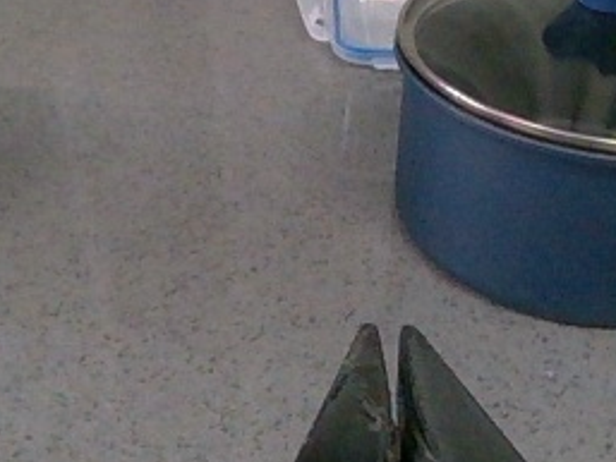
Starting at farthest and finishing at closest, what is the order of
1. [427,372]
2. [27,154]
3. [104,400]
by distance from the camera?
[27,154] → [104,400] → [427,372]

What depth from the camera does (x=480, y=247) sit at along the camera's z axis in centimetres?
38.5

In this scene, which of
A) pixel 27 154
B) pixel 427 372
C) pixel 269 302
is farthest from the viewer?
pixel 27 154

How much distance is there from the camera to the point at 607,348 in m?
0.379

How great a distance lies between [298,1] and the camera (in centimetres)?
61.4

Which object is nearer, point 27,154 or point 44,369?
point 44,369

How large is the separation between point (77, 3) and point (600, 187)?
42.5 centimetres

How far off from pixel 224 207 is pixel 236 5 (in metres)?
0.241

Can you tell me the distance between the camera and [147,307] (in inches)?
15.39

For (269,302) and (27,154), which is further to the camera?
(27,154)

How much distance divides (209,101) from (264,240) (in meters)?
0.132

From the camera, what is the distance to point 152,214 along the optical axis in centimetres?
44.3

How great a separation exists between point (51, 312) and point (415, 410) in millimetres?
323

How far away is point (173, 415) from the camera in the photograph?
346 millimetres

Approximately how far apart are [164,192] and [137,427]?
145 mm

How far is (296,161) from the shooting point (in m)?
0.481

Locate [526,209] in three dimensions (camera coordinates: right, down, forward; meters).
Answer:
(0.081, -0.009, 0.360)

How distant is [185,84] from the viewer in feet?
1.793

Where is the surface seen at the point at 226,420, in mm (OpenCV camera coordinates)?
(-29, 66, 346)

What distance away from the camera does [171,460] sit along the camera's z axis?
1.084ft

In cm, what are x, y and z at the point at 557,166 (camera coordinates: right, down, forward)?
(8.9, -2.3, 34.2)

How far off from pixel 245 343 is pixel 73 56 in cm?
27.6
